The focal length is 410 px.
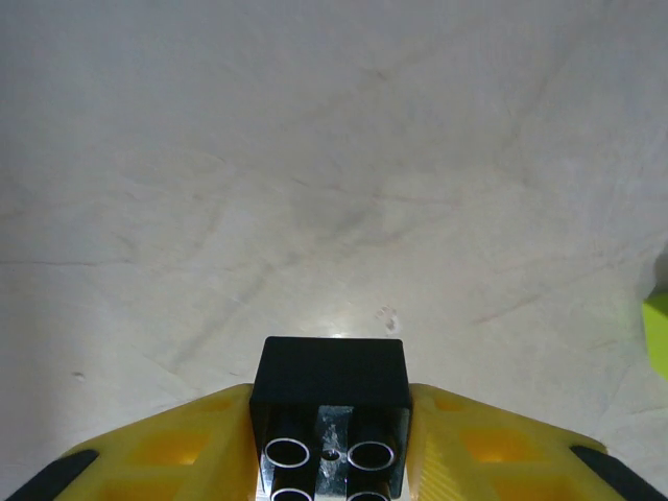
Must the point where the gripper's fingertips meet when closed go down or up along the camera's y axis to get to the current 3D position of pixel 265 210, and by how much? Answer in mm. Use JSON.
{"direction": "up", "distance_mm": 50}

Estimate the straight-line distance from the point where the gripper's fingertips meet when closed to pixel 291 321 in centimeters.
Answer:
7.3

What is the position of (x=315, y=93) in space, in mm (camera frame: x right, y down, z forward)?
(-4, -52, 135)

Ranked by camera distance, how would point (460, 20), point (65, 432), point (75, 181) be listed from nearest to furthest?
1. point (460, 20)
2. point (75, 181)
3. point (65, 432)

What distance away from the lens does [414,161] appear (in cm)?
14.2

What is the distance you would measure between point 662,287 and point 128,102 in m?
0.206

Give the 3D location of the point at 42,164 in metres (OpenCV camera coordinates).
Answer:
(-0.103, -0.031, 0.145)

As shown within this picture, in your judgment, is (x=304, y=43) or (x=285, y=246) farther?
(x=285, y=246)

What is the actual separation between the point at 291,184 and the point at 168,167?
44 millimetres

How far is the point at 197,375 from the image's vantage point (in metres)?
0.174

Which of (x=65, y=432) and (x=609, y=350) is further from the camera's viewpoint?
(x=65, y=432)

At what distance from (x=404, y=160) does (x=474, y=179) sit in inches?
1.01

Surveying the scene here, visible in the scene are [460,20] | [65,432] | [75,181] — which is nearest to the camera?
[460,20]

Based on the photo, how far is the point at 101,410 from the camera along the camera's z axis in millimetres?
182

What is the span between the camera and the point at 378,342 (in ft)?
0.300

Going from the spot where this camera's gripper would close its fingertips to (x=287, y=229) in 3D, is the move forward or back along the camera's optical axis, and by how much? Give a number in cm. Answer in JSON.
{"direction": "forward", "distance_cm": 5.8}

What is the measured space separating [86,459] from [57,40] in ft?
0.437

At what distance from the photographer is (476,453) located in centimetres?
7.1

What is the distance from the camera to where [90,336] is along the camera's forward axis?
169mm

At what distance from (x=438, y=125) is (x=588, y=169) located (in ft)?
0.180

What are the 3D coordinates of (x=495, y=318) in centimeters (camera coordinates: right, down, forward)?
(6.6, 2.6, 16.1)

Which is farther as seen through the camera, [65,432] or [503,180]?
[65,432]

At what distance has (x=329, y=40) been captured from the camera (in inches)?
5.10

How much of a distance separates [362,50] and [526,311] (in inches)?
4.49

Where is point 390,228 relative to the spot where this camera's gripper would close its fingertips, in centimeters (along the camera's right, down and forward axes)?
(2.2, -4.4, 5.7)

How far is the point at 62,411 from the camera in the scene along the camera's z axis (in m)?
0.183

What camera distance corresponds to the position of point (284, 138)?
140mm
